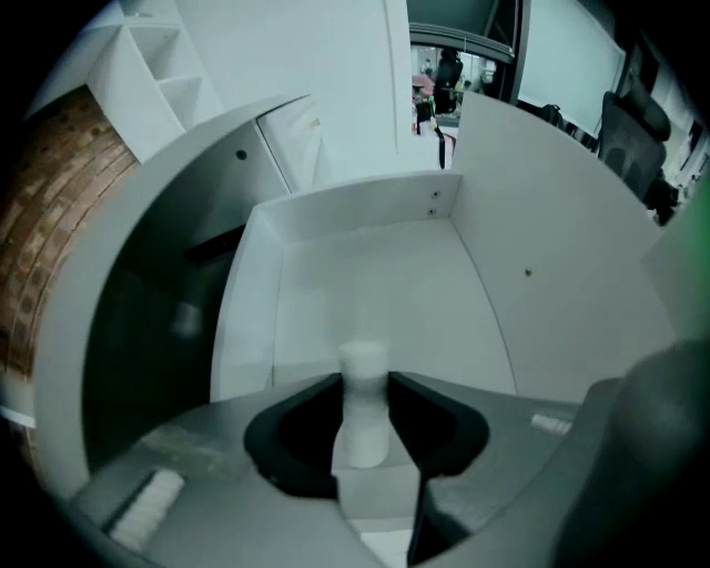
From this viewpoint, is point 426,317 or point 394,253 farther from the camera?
point 394,253

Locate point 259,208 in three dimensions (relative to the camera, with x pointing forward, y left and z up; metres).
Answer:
(0.196, 0.138, 0.109)

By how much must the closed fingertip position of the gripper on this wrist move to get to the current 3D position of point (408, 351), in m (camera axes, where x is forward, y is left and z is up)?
(0.063, -0.045, -0.016)

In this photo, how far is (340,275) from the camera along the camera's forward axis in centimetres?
22.1

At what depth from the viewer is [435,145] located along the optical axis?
84.1 centimetres

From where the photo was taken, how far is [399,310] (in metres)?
0.193

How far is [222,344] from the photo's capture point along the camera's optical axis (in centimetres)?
12.0

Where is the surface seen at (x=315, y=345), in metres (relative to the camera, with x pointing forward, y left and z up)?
(0.187, 0.052, -0.068)

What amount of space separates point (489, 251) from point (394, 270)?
122 millimetres

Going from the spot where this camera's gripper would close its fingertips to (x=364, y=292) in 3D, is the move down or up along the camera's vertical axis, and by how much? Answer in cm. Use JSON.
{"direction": "up", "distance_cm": 4.7}

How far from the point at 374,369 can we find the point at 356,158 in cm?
117.0

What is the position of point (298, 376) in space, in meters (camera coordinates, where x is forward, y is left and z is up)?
(0.173, 0.070, -0.103)

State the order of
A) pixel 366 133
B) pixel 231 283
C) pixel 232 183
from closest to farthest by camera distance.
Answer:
pixel 231 283, pixel 232 183, pixel 366 133

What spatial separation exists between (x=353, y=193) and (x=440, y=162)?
3.856 feet

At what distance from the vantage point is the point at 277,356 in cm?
18.6

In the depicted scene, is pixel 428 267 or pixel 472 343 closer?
pixel 472 343

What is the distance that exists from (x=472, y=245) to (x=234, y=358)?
1.017 feet

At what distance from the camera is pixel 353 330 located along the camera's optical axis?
7.46 inches

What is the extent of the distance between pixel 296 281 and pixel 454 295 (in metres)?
0.210

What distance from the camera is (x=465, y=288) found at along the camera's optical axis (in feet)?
0.637

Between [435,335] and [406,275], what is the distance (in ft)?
0.268

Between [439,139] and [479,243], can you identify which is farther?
[439,139]

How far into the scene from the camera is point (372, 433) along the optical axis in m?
0.097

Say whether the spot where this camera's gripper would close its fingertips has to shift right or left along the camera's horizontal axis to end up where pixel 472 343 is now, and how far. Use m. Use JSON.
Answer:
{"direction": "right", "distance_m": 0.120}

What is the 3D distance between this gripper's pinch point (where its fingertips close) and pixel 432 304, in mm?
118

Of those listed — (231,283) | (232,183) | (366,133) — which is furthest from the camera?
(366,133)

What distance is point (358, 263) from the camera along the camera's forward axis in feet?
0.742
